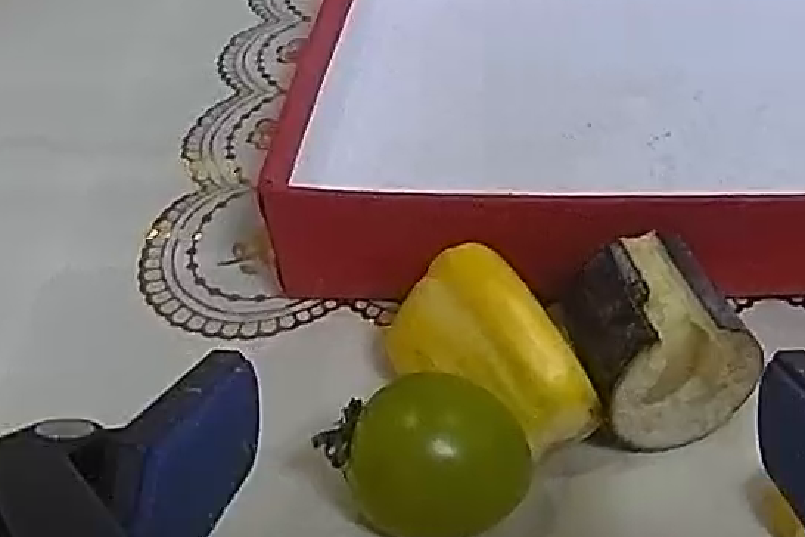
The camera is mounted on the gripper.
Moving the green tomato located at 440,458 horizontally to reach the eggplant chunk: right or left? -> right
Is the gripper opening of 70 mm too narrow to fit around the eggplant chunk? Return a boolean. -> false
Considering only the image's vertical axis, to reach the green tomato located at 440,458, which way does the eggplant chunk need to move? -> down
